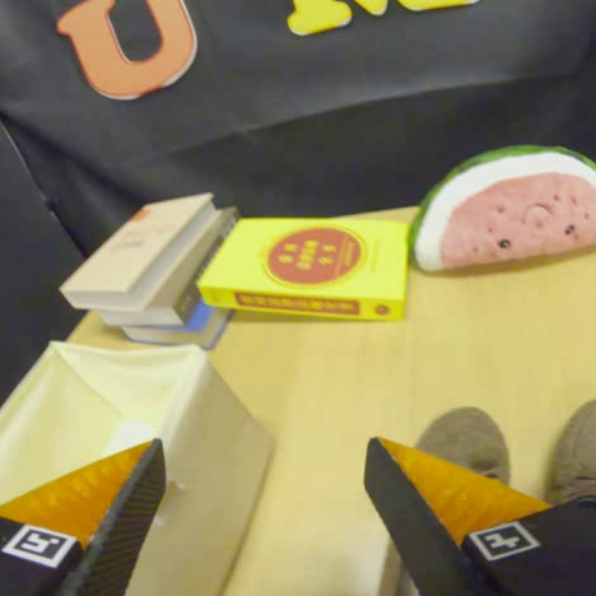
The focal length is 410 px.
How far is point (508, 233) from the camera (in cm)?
44.3
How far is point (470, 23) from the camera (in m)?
0.546
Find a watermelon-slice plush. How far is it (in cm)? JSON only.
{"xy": [526, 201], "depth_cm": 42.2}
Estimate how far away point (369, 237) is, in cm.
54.8
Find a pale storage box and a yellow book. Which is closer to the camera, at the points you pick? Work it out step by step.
Pale storage box: pixel (102, 399), depth ≈ 39.2 cm
Yellow book: pixel (294, 265), depth ≈ 52.1 cm
Comparison: 39.2 < 52.1
Closer: pale storage box
